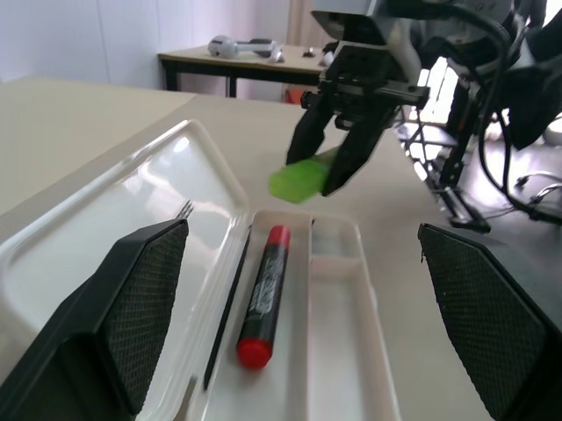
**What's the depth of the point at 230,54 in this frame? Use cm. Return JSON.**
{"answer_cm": 122.6}

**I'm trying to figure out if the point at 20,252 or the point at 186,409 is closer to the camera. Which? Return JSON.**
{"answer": "point at 20,252"}

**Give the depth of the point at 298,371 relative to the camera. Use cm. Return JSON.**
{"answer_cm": 17.4}

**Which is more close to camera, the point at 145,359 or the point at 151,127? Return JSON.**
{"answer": "point at 145,359"}

